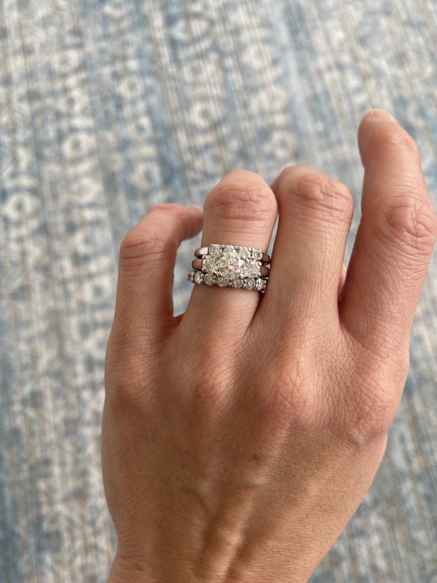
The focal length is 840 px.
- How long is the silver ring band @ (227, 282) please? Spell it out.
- Two centimetres.
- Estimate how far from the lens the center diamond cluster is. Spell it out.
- Twenty-one centimetres.
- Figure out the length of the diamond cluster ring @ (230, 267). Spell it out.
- Two centimetres.
